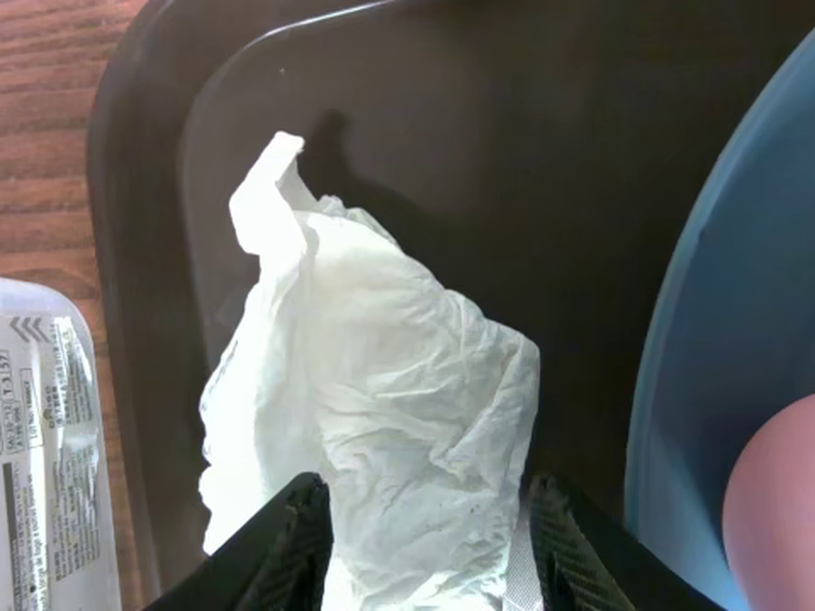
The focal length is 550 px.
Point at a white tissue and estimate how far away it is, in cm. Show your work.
Pixel: (374, 384)
Opposite edges: (223, 359), (535, 403)
Span in the image = sqrt((535 - 223)^2 + (403 - 359)^2) = 315 px
Actual span ≈ 6.5 cm
Depth = focal length * actual span / span in the image = 550 * 6.5 / 315 = 11.3 cm
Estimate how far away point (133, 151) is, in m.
0.135
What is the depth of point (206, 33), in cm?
13.8
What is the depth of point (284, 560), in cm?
7.4
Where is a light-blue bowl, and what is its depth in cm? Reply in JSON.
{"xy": [812, 304], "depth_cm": 11.5}
